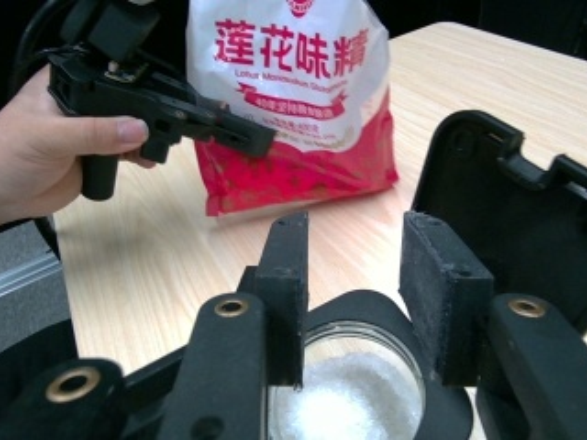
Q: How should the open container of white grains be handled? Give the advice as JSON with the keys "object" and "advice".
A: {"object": "open container of white grains", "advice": "keep it upright and move it slowly so the grains don't spill"}
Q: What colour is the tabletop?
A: Light wood, pale beige
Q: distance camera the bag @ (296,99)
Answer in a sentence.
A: The image puts the bag @ (296,99) at a depth of 0.247 m.
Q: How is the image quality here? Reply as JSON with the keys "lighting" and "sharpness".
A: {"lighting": "bright enough to see the table and objects clearly", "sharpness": "somewhat soft, with fine print hard to read"}
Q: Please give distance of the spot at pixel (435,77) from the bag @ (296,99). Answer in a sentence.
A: Going straight from the spot at pixel (435,77) to the bag @ (296,99) covers 0.301 m.
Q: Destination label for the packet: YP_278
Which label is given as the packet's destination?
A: YP_278
